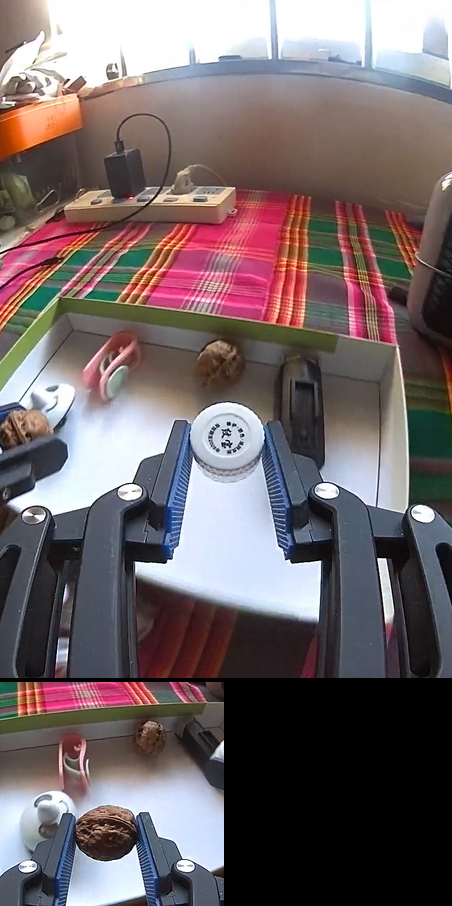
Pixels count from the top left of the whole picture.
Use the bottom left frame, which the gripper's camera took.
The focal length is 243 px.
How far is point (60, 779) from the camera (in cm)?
17.2
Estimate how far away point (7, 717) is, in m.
0.234
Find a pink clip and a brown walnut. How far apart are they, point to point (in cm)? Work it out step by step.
Pink clip: pixel (74, 762), depth: about 18.4 cm
Brown walnut: pixel (106, 831), depth: about 10.2 cm
Offset across the image: about 3.7 cm
Depth offset = 18.4 - 10.2 = 8.2 cm
Distance = sqrt(offset across the image^2 + depth offset^2) = sqrt(3.7^2 + 8.2^2) = 9.0 cm
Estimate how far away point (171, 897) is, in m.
0.067
